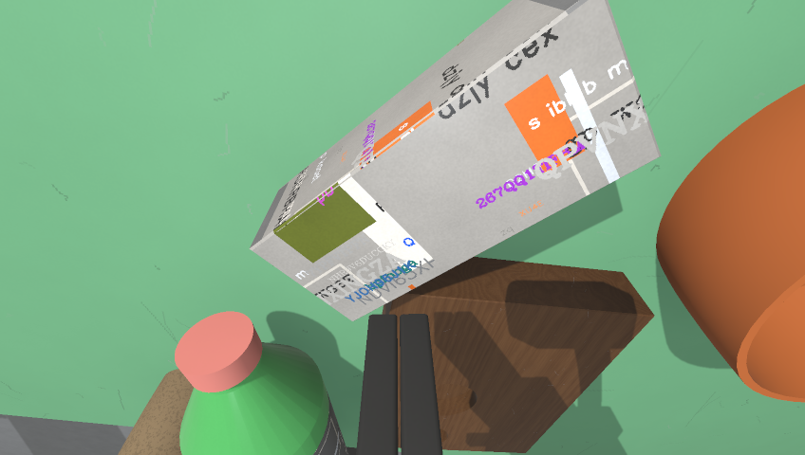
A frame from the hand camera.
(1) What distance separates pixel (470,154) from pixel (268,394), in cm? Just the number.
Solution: 13.5
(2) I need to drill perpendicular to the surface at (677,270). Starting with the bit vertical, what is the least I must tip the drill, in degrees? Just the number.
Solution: 84
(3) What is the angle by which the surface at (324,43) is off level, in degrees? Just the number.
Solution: 0
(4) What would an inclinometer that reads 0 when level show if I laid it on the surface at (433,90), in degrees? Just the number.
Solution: 90
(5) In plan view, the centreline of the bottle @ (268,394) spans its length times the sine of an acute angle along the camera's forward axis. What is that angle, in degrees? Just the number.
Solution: 88
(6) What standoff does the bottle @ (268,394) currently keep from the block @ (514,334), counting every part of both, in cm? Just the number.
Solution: 1.2
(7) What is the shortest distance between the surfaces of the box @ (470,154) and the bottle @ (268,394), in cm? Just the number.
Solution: 4.2
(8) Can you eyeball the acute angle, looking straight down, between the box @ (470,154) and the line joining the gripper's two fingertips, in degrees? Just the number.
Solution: 38
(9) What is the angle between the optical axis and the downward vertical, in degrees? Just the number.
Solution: 38
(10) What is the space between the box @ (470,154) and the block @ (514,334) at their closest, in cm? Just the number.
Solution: 0.6
